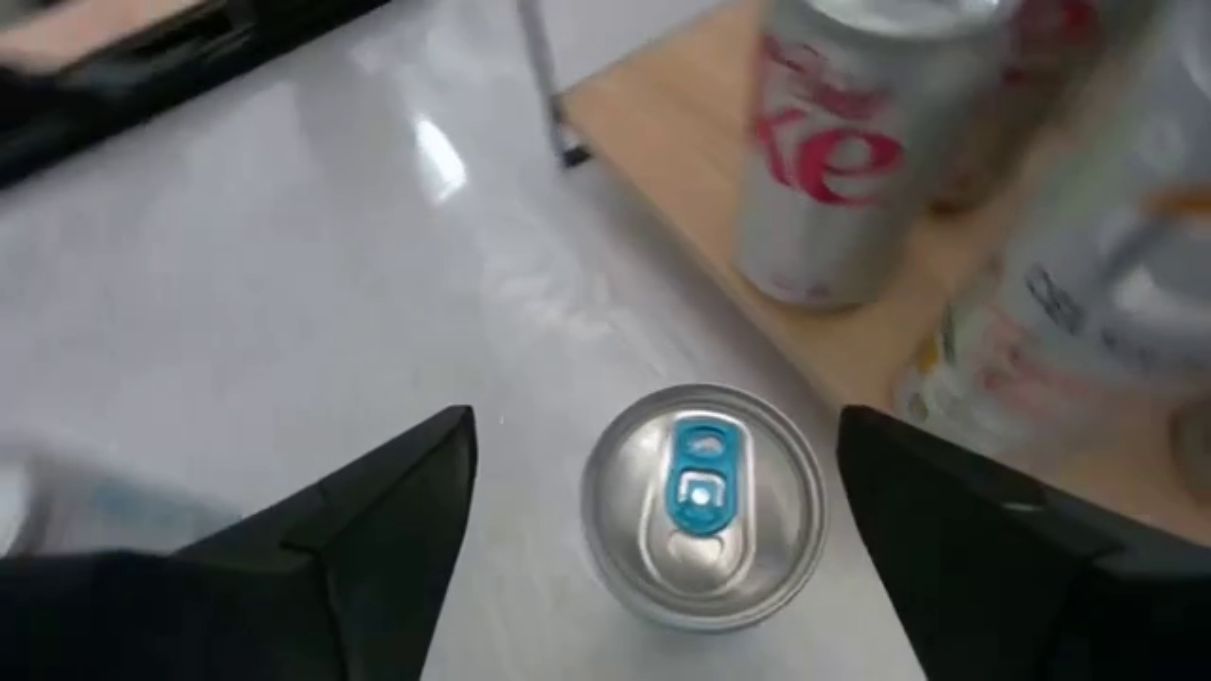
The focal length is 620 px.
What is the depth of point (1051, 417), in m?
0.172
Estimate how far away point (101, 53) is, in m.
0.415
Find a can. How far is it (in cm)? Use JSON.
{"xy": [877, 67], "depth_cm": 14.6}
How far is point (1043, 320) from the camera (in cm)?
15.2
